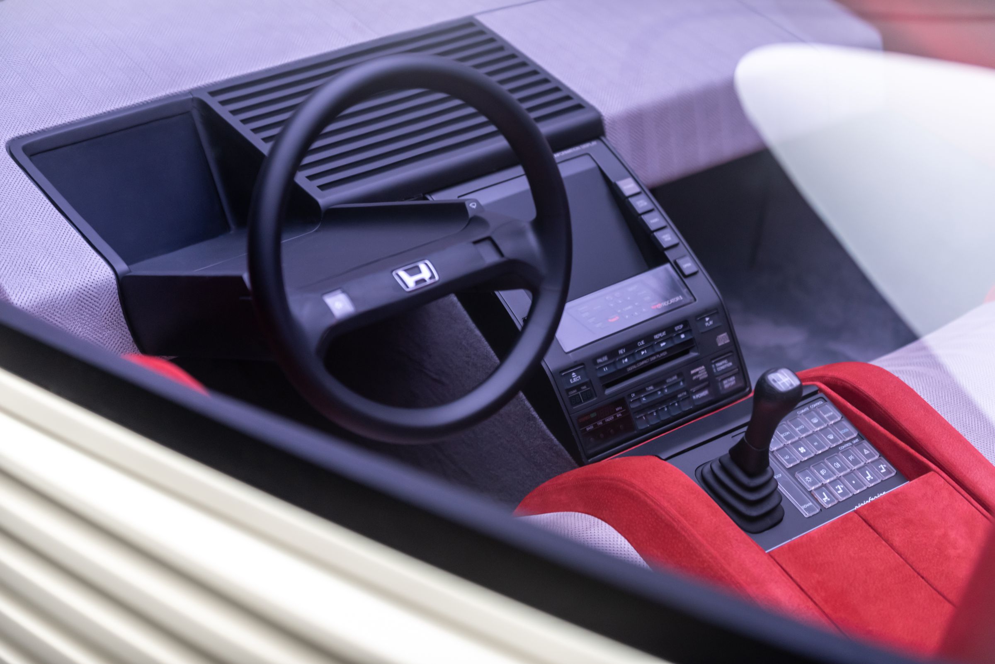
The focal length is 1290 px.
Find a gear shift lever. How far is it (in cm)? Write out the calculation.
Location: (753, 458)
Endpoints: (735, 522), (781, 369)
Size in the image = √((781 - 735)² + (522 - 369)²) = 160 px
True size ≈ 16.3 cm
Distance from the camera = focal length × true size / size in the image = 1290 × 16.3 / 160 = 131.4 cm
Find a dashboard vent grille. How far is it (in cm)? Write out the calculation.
Location: (393, 112)
Endpoints: (235, 124), (566, 88)
Size in the image = √((566 - 235)² + (124 - 88)²) = 333 px
True size ≈ 41.5 cm
Distance from the camera = focal length × true size / size in the image = 1290 × 41.5 / 333 = 160.8 cm
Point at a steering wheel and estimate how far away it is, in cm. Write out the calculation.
Location: (412, 266)
Endpoints: (346, 427), (478, 73)
Size in the image = √((478 - 346)² + (427 - 73)²) = 378 px
True size ≈ 37.3 cm
Distance from the camera = focal length × true size / size in the image = 1290 × 37.3 / 378 = 127.3 cm
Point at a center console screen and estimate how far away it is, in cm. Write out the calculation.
Location: (621, 306)
Endpoints: (556, 333), (682, 281)
Size in the image = √((682 - 556)² + (333 - 281)²) = 136 px
True size ≈ 16.4 cm
Distance from the camera = focal length × true size / size in the image = 1290 × 16.4 / 136 = 155.6 cm
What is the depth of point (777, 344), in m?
1.988
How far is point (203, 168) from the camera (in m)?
1.615
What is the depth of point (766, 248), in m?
2.152
